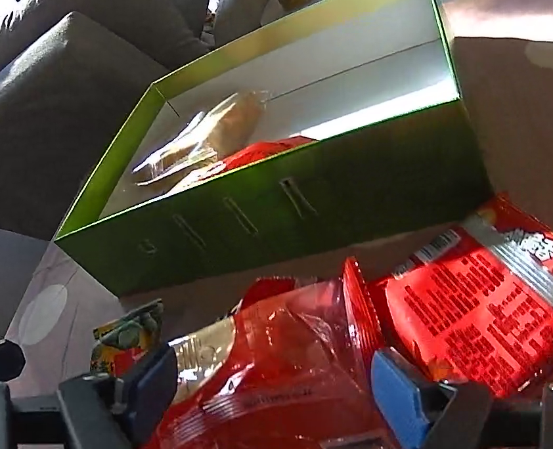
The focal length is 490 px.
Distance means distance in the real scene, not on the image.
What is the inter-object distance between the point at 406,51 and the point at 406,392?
0.342 meters

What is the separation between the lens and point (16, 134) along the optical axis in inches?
25.47

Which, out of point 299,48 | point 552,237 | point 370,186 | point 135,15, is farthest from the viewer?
point 135,15

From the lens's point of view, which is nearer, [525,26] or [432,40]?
[525,26]

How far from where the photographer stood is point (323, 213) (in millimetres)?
252

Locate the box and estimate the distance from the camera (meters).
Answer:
(269, 229), 0.267 meters

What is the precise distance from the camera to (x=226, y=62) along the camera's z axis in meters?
0.420

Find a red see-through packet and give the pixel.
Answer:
[269,406]

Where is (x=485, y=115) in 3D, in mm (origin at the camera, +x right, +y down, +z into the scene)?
(129, -68, 277)

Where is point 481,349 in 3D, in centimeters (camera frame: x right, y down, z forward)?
(7.2, 4.3, 15.7)

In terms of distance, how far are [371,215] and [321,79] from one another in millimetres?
211

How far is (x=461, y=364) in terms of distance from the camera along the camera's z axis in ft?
0.517

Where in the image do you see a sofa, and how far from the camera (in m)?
(20, 91), 0.576 m

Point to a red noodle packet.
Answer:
[499,314]

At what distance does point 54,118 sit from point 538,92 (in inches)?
23.93

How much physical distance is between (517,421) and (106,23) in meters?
0.698

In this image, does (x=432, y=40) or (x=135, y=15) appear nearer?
(x=432, y=40)

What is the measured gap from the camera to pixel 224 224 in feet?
0.891

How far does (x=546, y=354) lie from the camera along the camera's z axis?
0.140m

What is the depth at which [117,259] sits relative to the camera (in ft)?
1.037

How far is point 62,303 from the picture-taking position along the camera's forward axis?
1.322ft
